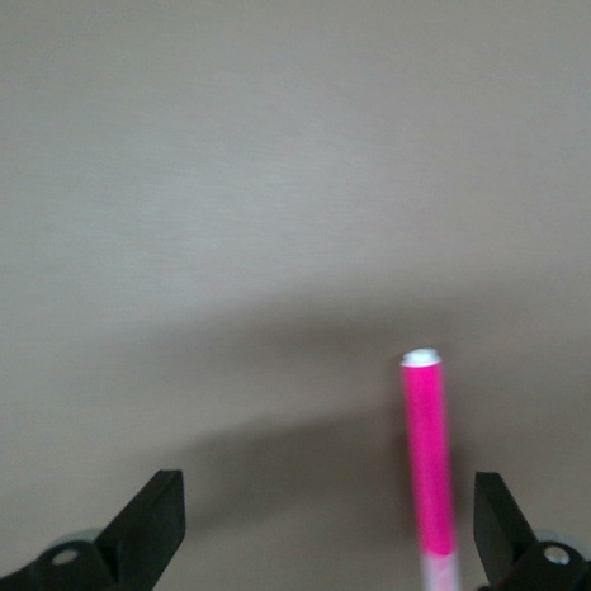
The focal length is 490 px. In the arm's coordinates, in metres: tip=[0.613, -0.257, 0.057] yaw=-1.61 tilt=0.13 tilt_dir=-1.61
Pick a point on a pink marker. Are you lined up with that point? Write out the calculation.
Pink marker: at (421, 364)
Going straight down, the gripper lands at: (322, 425)
Gap right in the image ≈ 0.043 m
Gap up in the image ≈ 0.028 m
Image right, in the arm's axes = (cos(yaw), sin(yaw)) = (cos(-1.61), sin(-1.61)) = (-0.039, -0.999)
Image up, in the arm's axes = (-sin(yaw), cos(yaw)) = (0.999, -0.039)
Move = gap right × image right + gap up × image up = 0.043 × (-0.039, -0.999) + 0.028 × (0.999, -0.039) = (0.026, -0.044) m
Goal = tip + move = (0.613, -0.257) + (0.026, -0.044) = (0.639, -0.301) m
Length of the move = √(0.026² + (-0.044)²) = 0.051 m
Lined up (within 0.02 m)? 0.051 ≥ 0.02, so no
